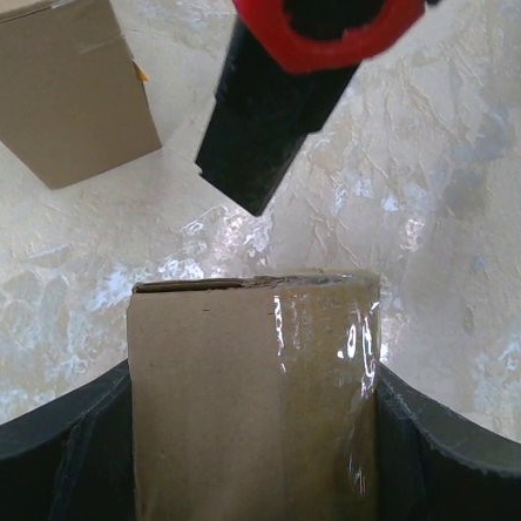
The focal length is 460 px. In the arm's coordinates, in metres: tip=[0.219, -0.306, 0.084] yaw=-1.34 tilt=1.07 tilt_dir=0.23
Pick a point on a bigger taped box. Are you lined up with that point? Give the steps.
Bigger taped box: pixel (44, 69)
Where the gripper would land if lowered vertically: (259, 360)
Offset right in the picture ≈ -0.078 m
Offset up in the picture ≈ 0.098 m
Picture right, in the arm's axes = (cos(yaw), sin(yaw)) = (cos(-1.34), sin(-1.34)) = (0.229, -0.973)
Picture up, in the arm's axes = (-sin(yaw), cos(yaw)) = (0.973, 0.229)
Move = offset right · picture right + offset up · picture up = -0.078 · (0.229, -0.973) + 0.098 · (0.973, 0.229) = (0.077, 0.098) m
New position = tip + move = (0.219, -0.306) + (0.077, 0.098) = (0.296, -0.208) m
Distance to move = √(0.077² + 0.098²) = 0.125 m
Lined up (within 0.02 m)? 0.125 ≥ 0.02, so no
